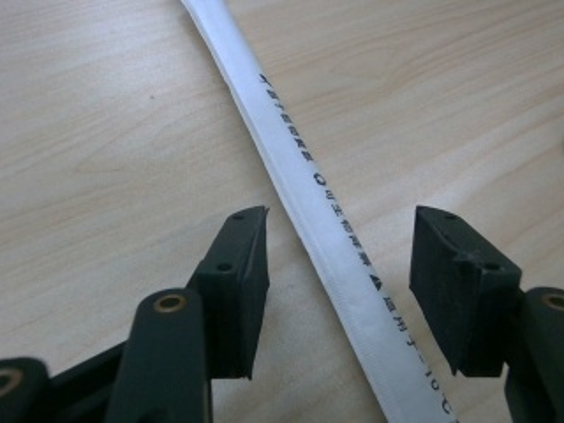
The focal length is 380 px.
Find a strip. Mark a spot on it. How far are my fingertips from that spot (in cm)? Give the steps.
Where the fingertips would meet: at (344, 237), depth ≈ 11.4 cm
Strip: at (404, 383), depth ≈ 8.1 cm
Ahead = object depth - fingertip depth = 8.1 - 11.4 = -3.3 cm
Right of the fingertips ≈ 1.0 cm
Down from the fingertips ≈ 2.9 cm
Total distance = sqrt(ahead^2 + right^2 + down^2) = sqrt((-3.3)^2 + 1.0^2 + 2.9^2) = 4.5 cm
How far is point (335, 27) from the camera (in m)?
0.166
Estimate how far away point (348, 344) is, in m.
0.108
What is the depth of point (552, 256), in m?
0.122
